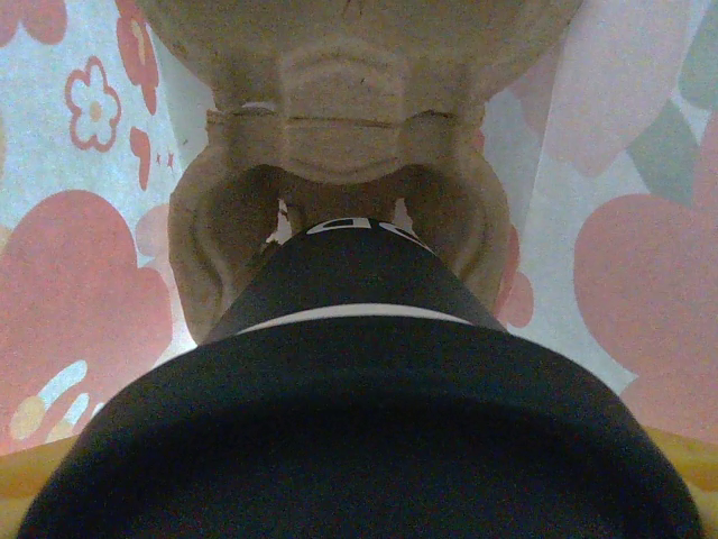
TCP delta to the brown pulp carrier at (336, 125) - Left by 1 centimetre, then up by 5 centimetres, then forward by 7 centimetres
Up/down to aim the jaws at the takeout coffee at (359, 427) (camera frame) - Up
